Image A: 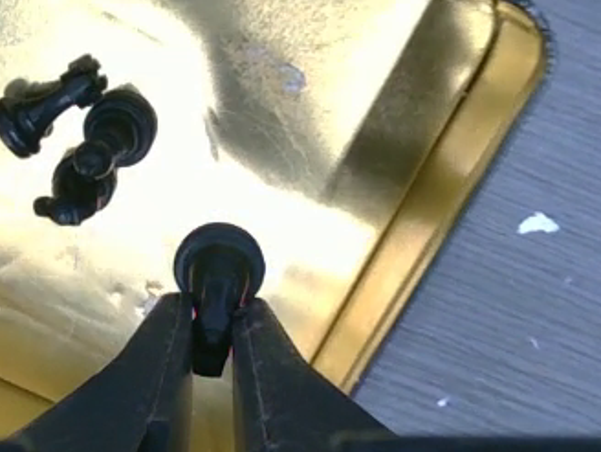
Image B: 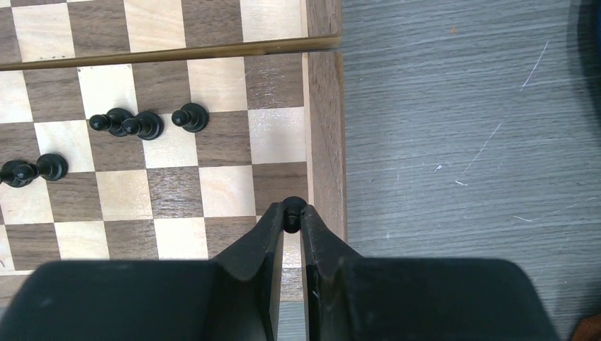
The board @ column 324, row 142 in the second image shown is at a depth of 6.6 inches.
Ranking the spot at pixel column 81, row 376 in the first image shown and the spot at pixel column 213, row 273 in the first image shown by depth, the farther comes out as the spot at pixel column 81, row 376 in the first image shown.
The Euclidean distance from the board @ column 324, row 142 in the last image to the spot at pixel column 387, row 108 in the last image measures 2.0 inches.
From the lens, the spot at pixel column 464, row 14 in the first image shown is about 8.1 inches away.
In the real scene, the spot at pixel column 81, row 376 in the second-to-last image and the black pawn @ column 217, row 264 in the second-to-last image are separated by 4.8 inches, point to point.
